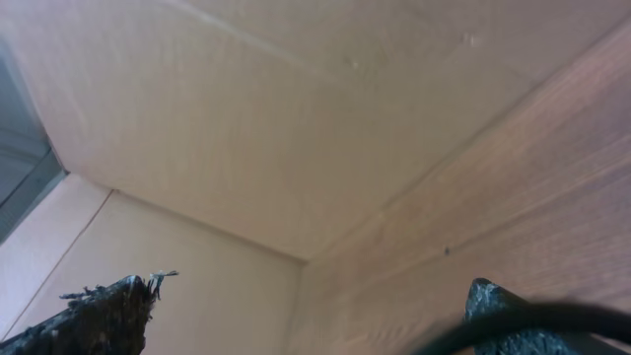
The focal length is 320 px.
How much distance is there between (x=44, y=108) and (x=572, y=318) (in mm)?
938

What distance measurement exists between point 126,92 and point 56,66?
0.13 metres

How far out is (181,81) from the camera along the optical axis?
528 mm

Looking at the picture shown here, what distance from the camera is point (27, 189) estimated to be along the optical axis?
330.8 cm

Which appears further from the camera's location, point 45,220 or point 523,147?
point 45,220

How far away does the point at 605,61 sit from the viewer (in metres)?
0.33

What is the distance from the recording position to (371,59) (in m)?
0.43

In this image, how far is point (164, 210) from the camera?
1.05m

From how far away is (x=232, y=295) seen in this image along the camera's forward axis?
98.9 centimetres

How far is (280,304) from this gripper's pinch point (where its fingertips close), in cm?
100.1

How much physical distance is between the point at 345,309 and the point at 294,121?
1.380 feet

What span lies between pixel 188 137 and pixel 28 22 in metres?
0.30

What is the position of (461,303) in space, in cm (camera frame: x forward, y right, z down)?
(39.7, 18.7, 15.9)

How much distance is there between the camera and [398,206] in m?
0.63

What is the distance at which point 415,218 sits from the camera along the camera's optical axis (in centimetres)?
56.1

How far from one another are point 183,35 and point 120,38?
4.45 inches

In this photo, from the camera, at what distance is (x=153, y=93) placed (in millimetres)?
569

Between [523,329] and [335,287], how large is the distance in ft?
2.45

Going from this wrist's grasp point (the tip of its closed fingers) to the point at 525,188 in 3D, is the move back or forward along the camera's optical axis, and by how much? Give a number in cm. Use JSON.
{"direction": "forward", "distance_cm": 27.3}

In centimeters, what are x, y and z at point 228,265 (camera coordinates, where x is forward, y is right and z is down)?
(103.1, -27.3, 29.0)

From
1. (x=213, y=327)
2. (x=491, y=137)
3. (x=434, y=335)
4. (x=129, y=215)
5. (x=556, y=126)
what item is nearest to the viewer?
(x=556, y=126)

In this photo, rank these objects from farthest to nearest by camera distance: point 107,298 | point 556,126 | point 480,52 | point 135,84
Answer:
point 135,84 → point 480,52 → point 556,126 → point 107,298

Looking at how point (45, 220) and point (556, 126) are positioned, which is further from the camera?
point (45, 220)

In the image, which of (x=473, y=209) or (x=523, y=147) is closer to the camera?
(x=523, y=147)

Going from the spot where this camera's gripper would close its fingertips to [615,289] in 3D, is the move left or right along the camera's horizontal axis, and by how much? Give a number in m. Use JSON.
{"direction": "right", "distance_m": 0.245}

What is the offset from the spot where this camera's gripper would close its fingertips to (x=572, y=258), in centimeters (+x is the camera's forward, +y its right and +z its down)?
(19.9, 24.1, 4.2)

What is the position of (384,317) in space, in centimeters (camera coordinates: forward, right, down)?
(54.6, 12.2, 24.2)
